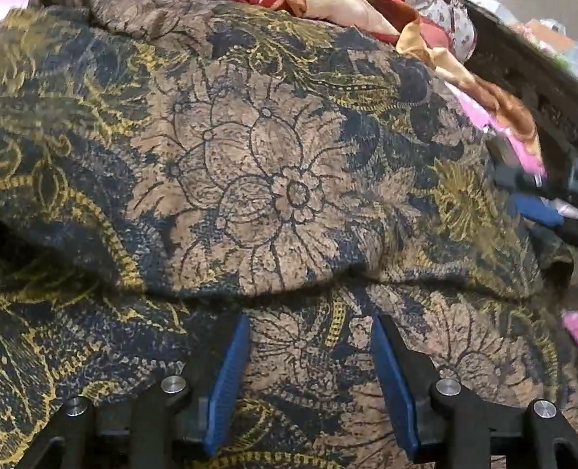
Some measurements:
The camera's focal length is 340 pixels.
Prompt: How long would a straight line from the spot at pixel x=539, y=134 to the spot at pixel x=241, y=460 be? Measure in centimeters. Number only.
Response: 124.0

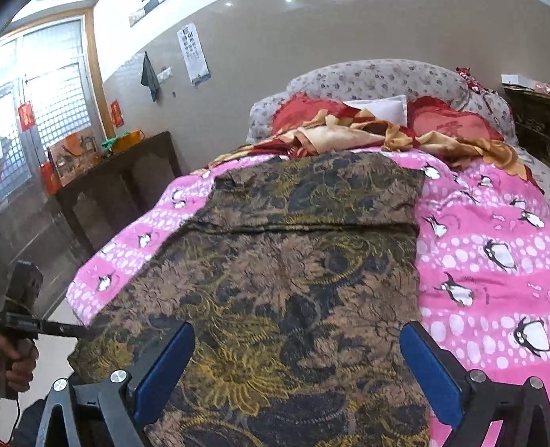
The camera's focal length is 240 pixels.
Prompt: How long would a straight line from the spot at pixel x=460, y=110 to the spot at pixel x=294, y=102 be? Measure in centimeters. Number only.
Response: 75.4

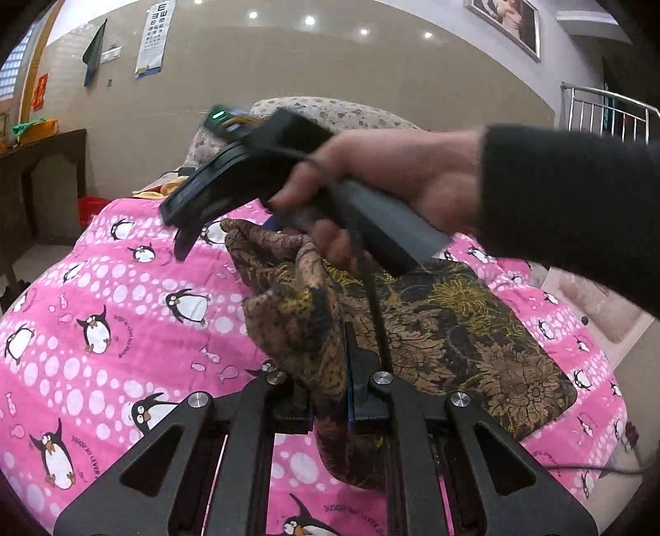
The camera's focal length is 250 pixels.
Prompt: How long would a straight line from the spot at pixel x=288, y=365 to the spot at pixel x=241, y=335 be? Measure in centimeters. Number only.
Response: 17.8

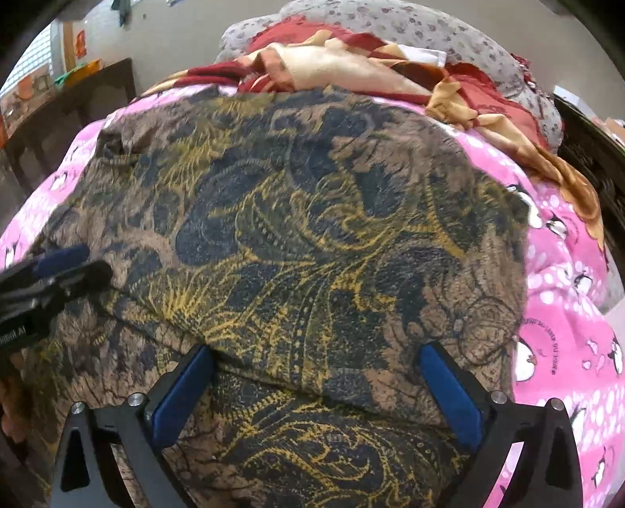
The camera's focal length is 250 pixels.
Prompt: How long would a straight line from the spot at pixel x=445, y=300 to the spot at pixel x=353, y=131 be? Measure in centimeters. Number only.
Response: 12.0

